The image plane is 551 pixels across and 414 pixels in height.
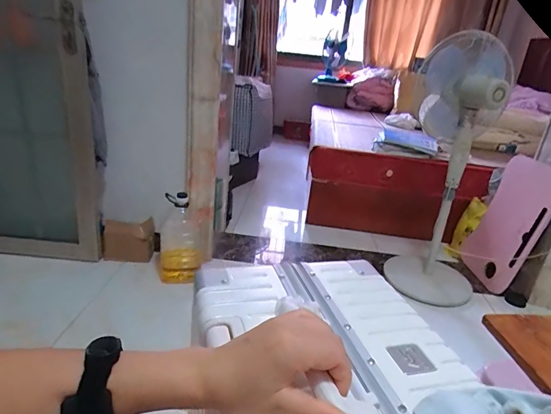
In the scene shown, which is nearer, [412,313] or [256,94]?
[412,313]

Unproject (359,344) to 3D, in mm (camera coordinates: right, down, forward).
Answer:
(90, 147, 414)

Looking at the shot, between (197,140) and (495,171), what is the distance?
5.029ft

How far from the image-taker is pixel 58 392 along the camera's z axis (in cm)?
30.4

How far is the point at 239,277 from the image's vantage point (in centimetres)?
51.2

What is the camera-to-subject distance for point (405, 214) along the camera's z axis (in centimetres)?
233.7

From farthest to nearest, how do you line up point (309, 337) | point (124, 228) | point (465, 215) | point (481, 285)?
point (465, 215)
point (481, 285)
point (124, 228)
point (309, 337)

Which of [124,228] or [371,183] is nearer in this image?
[124,228]

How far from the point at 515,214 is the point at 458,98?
594 millimetres

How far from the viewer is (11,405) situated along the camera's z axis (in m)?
0.29

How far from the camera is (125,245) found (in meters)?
1.65

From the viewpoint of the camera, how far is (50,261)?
170.7 centimetres

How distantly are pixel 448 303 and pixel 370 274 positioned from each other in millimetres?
1318

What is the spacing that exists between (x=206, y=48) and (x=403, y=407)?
1275mm

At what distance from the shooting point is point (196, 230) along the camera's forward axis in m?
1.59

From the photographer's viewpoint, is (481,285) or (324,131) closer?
(481,285)

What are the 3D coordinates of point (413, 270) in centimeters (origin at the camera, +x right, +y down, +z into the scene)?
(64.3, 29.6, 179.8)

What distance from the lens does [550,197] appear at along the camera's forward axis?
62.88 inches

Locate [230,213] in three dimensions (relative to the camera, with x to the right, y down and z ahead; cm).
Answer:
(-26.7, 4.1, 228.9)

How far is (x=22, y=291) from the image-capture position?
1.68 meters

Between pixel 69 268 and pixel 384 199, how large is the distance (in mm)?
1698

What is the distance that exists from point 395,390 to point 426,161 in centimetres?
199.8

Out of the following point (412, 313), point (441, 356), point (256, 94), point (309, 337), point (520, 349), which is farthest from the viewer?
point (256, 94)
